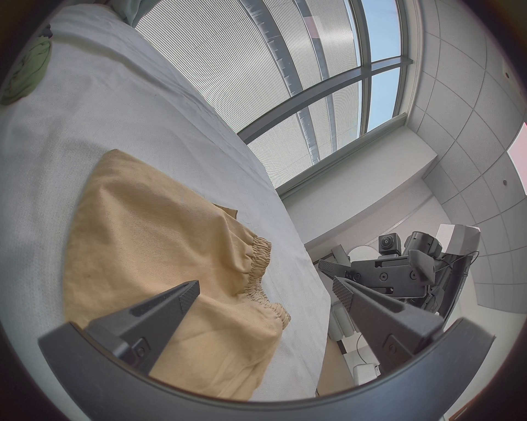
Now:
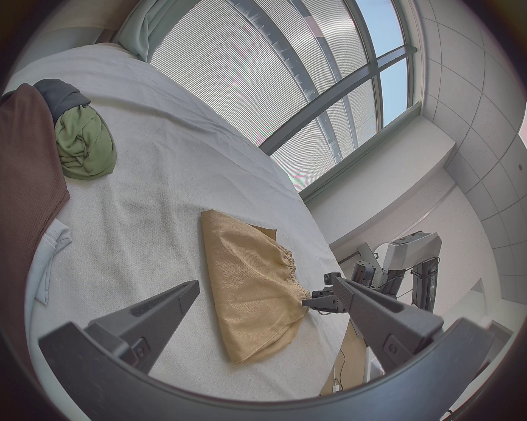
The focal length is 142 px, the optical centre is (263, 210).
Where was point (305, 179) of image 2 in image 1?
[279, 176]
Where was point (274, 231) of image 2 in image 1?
[234, 212]
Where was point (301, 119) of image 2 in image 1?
[284, 110]
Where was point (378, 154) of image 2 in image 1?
[358, 158]
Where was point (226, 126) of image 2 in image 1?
[200, 100]
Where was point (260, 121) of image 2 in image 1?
[240, 105]
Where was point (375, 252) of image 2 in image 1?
[348, 254]
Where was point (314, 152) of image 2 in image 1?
[293, 148]
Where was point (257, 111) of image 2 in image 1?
[238, 95]
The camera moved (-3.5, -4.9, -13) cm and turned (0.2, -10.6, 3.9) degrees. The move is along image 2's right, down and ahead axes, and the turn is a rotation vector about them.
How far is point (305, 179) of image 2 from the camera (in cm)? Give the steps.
Match in image 1: (279, 176)
Lens distortion: small
With the camera's turn undone = (279, 176) rotated by (-0.2, 10.6, -3.9) degrees = (304, 173)
Parallax in y = 173 - 179 = -6 px, too small to triangulate
Estimated depth ≈ 195.2 cm
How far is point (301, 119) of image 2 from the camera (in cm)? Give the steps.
Match in image 1: (284, 110)
Lens distortion: too large to triangulate
Estimated depth ≈ 122.8 cm
